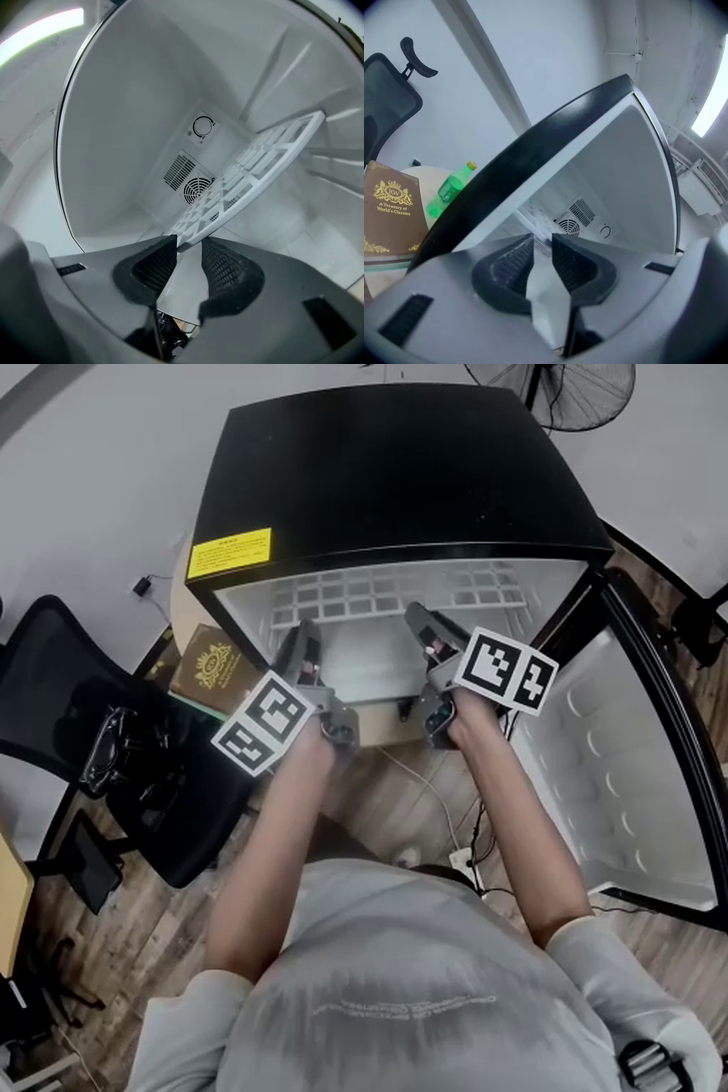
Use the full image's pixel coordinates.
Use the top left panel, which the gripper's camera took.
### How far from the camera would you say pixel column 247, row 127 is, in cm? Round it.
Its depth is about 16 cm.

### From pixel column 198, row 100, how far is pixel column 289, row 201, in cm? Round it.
Approximately 31 cm.

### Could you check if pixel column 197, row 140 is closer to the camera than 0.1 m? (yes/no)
no

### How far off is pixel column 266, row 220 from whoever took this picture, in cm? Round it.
It's about 22 cm away.

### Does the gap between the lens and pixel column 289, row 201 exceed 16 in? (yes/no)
no

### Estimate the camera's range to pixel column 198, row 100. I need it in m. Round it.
I'd say 0.19 m.

